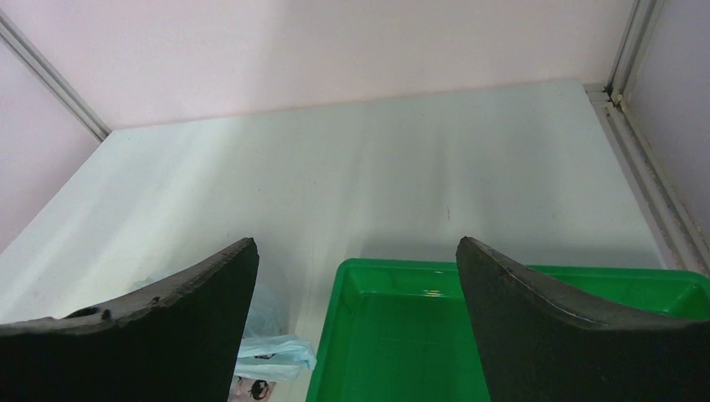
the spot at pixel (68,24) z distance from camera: 74.5 cm
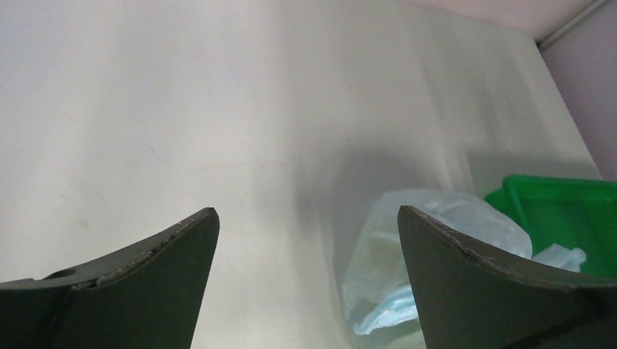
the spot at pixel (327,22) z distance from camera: 56.7 cm
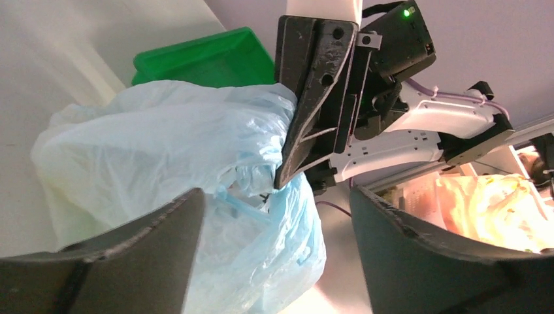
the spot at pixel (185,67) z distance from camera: 57.1 cm
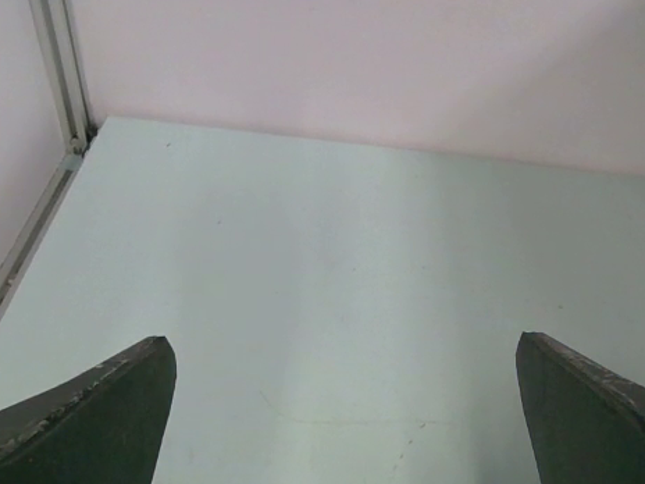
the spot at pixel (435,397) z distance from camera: 50.7 cm
